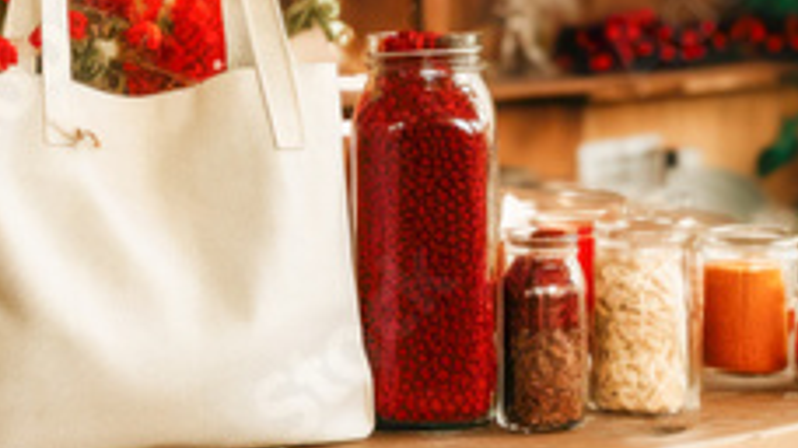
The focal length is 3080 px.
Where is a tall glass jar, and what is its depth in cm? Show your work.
Location: (428, 229)
Edge pixels: (421, 33), (435, 425)
Size in pixels = sqrt((435 - 421)**2 + (425 - 33)**2) = 392 px
Actual size ~ 27.2 cm
Distance = focal length * actual size / size in pixels = 3080 * 27.2 / 392 = 213.7 cm
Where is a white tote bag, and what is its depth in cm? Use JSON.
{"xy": [138, 225], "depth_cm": 208.6}
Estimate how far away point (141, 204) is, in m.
2.09
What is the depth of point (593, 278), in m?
2.20
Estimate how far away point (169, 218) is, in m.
2.09
